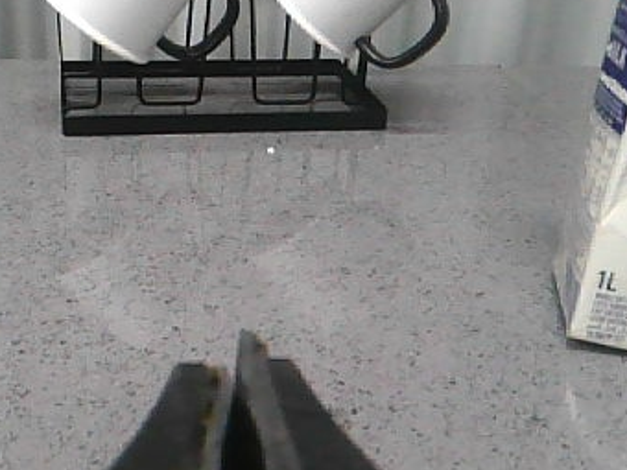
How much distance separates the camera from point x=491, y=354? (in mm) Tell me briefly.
Point x=491, y=354 has a depth from the camera of 395 mm.
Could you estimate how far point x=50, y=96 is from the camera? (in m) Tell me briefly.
Measured from the camera, point x=50, y=96 is 0.652 m away.
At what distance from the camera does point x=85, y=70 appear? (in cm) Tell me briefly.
Point x=85, y=70 sits 68.3 cm from the camera.
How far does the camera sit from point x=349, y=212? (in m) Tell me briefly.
Point x=349, y=212 sits 0.512 m from the camera.
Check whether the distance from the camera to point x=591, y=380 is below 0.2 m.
no
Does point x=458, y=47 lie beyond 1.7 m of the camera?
no
